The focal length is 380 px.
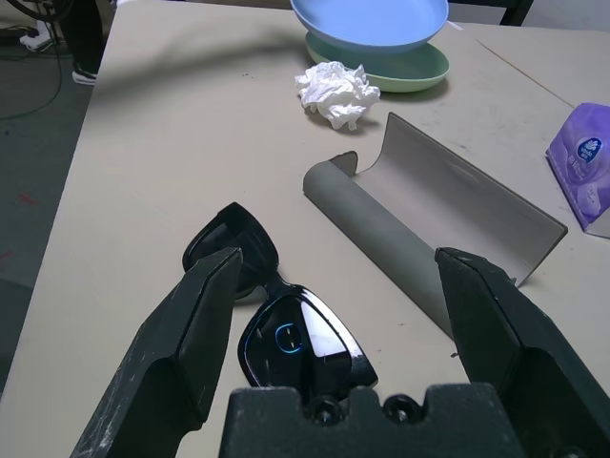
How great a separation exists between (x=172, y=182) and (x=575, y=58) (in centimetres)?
75.1

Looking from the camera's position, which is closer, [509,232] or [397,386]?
[397,386]

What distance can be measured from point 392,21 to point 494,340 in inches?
18.19

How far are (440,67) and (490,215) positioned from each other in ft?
0.960

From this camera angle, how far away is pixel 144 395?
0.231 feet

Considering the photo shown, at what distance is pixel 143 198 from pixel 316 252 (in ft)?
0.408

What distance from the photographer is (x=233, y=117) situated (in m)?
0.352

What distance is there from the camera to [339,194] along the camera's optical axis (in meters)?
0.266

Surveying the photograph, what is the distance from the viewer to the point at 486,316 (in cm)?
9.0

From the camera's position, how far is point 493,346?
0.284 feet

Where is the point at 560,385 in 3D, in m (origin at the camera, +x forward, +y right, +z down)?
(0.069, 0.049, 0.030)

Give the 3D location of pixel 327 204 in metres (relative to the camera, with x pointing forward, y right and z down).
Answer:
(0.273, 0.019, -0.016)

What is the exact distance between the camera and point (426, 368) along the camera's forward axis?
198 millimetres

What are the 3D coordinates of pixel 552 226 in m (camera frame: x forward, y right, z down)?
(0.230, 0.156, 0.000)

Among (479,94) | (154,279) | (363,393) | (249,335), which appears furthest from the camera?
(479,94)

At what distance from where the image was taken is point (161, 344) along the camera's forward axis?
0.078 meters

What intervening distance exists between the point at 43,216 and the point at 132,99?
3.785 feet

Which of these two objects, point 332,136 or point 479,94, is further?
point 479,94

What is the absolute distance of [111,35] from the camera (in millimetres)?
439

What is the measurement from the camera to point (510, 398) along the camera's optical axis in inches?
3.22

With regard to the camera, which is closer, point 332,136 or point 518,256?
point 518,256

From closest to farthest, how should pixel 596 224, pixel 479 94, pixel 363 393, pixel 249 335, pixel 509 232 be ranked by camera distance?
pixel 363 393 → pixel 249 335 → pixel 509 232 → pixel 596 224 → pixel 479 94

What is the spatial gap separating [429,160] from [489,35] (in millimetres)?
567
